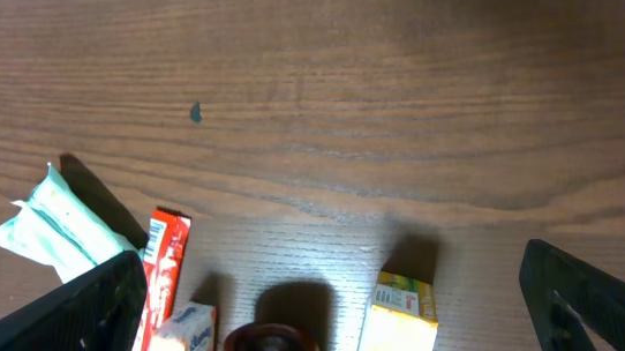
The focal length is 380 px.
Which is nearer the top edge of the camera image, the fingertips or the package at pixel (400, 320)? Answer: The fingertips.
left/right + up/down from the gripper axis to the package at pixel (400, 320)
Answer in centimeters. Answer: 4.3cm right; 10.6cm down.
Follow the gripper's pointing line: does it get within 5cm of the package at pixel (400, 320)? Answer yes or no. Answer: No.
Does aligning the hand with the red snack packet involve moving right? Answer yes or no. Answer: No.
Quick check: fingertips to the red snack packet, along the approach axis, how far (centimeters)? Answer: 16.7cm.
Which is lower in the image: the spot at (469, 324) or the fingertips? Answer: The spot at (469, 324).
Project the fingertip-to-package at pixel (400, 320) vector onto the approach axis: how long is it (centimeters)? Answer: 7.7cm.
